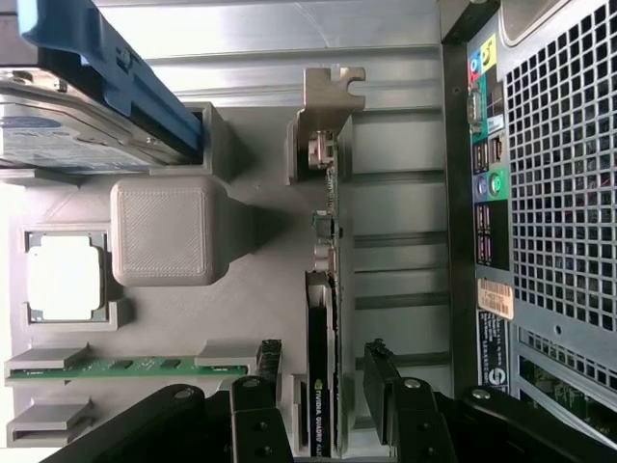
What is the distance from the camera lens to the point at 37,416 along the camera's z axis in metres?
0.223

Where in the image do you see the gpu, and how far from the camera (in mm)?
(322,318), 164 mm

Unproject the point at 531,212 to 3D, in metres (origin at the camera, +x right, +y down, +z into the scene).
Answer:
(0.102, -0.011, 0.171)

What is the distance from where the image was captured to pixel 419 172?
244 mm

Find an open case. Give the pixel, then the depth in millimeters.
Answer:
[559,192], 153 millimeters

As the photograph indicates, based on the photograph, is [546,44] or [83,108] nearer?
[83,108]

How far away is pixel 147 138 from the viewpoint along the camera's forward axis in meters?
0.149

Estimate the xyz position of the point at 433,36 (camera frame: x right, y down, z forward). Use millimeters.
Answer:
(81, -128, 241)

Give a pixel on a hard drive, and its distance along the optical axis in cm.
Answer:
[68,134], 13.8 cm

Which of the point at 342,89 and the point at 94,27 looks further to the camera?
the point at 342,89

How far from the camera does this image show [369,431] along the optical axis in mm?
247

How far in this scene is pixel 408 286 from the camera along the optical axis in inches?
9.66

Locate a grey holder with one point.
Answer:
(166,231)

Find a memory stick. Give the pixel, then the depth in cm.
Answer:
[134,366], 22.5 cm

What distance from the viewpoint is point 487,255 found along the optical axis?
0.214 metres

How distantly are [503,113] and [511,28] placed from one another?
3.9 centimetres

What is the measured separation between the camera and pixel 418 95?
24.3 centimetres

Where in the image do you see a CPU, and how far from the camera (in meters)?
(63, 276), 0.221 meters

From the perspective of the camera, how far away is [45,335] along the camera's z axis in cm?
23.7

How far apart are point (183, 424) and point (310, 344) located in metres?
0.082

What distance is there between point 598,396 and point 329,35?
0.769 ft

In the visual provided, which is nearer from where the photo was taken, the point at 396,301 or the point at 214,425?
the point at 214,425

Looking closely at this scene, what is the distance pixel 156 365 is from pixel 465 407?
0.616 feet
